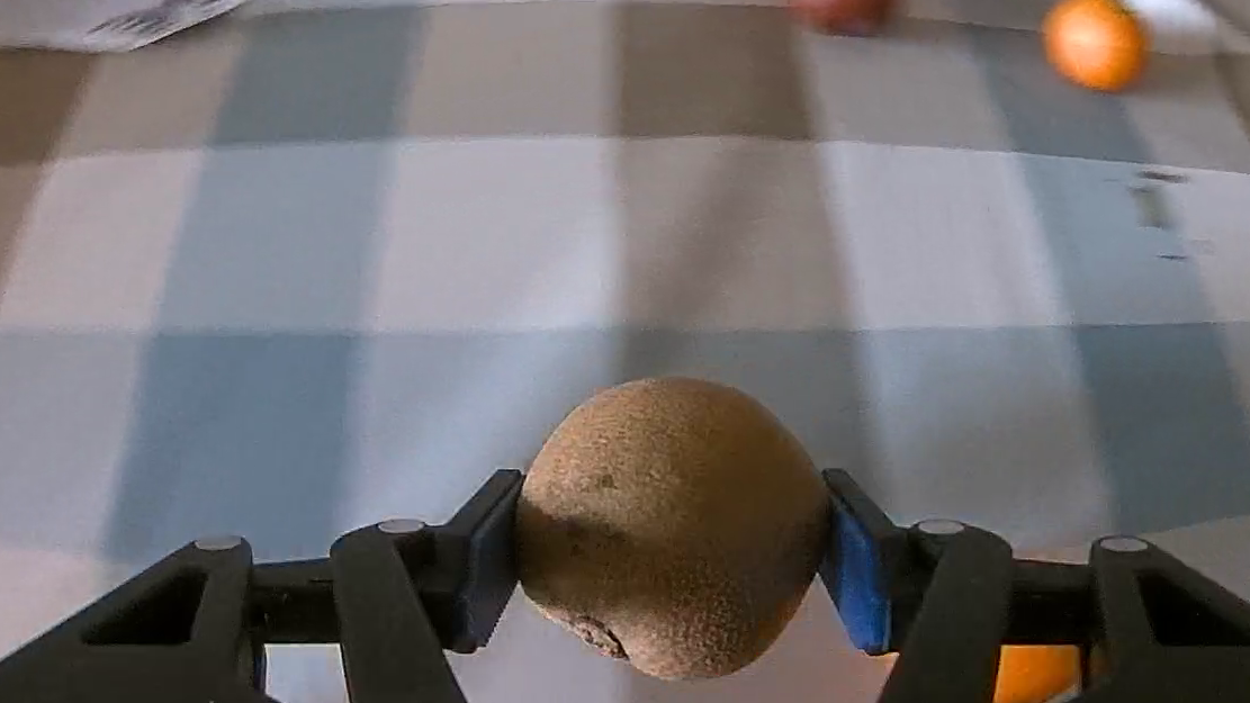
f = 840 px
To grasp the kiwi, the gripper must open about 47 mm.
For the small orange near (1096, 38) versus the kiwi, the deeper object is the small orange.
